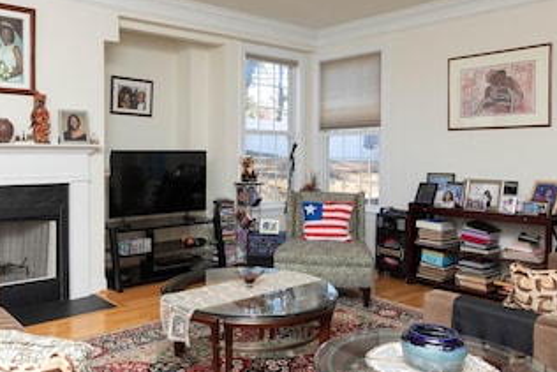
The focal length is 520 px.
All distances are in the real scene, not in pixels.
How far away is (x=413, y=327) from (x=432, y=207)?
124 inches

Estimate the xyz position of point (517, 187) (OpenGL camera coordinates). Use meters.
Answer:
(1.94, -0.01, -4.53)

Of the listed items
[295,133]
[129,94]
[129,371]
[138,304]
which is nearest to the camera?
[129,371]

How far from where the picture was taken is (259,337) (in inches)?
126

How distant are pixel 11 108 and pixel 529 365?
3.60 m

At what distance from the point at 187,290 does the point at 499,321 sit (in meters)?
1.75

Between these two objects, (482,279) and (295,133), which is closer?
(482,279)

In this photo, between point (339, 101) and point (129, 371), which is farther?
point (339, 101)

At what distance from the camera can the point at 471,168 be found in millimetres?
4812

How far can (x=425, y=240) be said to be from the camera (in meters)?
4.78

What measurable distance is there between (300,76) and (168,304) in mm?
3742

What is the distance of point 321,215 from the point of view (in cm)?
449

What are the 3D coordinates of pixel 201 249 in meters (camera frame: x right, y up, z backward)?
(-0.78, -0.62, -5.06)

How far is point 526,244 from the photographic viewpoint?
14.2 ft

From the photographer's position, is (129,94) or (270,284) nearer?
(270,284)

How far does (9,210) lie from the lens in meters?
3.69

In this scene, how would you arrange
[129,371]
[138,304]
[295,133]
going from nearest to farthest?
1. [129,371]
2. [138,304]
3. [295,133]

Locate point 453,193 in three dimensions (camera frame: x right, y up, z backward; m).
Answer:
(1.51, -0.05, -4.77)

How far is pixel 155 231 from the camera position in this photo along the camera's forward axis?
511 cm

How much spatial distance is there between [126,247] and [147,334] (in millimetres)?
1260

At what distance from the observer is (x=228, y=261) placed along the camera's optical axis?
5.09 metres

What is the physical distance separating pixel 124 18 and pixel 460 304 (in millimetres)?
3515

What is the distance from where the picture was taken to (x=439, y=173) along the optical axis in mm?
4977
